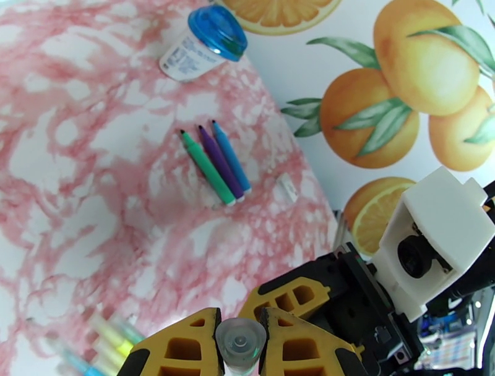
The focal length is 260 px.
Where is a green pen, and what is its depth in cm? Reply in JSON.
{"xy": [193, 148], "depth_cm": 33.5}
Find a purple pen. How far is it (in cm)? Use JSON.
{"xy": [212, 149], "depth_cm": 36.2}
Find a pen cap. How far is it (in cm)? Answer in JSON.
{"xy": [241, 337], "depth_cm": 6.8}
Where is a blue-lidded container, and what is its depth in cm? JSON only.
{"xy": [213, 39], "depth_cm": 27.9}
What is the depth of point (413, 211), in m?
0.077
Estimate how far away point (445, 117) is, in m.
0.464
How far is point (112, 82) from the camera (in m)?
0.269
